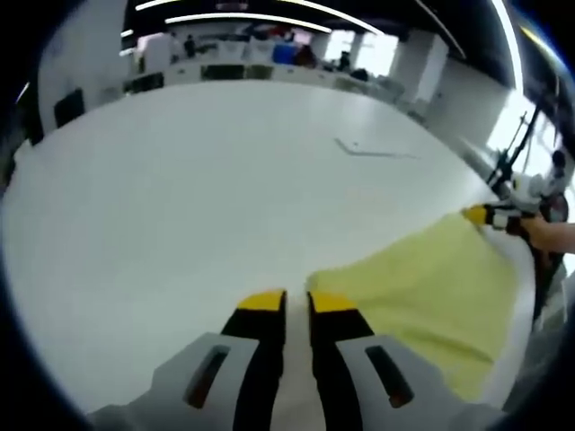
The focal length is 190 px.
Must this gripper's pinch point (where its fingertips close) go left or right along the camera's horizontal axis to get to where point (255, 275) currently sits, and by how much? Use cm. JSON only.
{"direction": "left", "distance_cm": 2.7}

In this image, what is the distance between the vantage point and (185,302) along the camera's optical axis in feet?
0.353

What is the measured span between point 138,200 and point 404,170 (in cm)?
41.7

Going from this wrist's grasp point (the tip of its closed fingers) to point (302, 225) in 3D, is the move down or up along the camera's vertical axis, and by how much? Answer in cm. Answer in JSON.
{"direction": "up", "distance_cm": 3.6}

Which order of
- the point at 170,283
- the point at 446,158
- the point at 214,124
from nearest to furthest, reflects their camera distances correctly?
the point at 170,283 < the point at 214,124 < the point at 446,158

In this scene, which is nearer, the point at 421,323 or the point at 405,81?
the point at 421,323

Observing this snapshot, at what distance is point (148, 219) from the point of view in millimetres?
143

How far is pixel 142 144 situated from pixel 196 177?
0.505 ft

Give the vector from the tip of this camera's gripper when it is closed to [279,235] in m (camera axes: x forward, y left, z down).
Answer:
(0.041, 0.010, -0.029)

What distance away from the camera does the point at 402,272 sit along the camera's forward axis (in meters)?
0.150

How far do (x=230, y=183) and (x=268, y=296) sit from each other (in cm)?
13.8

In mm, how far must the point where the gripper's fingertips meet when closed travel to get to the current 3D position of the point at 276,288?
15

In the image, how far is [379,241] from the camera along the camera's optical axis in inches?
7.25

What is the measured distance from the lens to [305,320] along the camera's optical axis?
119 millimetres

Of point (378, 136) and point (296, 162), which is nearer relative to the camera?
point (296, 162)

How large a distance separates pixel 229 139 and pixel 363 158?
219mm

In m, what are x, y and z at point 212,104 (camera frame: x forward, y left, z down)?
(0.365, 0.191, -0.246)

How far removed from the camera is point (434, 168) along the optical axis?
15.03 inches

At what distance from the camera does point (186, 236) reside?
0.469ft

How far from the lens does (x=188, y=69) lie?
1.264m

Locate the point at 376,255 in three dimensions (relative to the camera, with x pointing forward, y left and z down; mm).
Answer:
(168, -79, 43)

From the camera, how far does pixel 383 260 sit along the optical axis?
162 millimetres

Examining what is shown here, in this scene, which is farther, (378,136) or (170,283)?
(378,136)

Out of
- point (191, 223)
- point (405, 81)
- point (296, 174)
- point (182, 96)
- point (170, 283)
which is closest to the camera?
point (170, 283)

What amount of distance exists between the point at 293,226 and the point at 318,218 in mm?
29

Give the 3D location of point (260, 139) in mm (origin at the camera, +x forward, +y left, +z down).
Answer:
(276, 52, -108)

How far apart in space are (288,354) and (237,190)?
0.157 metres
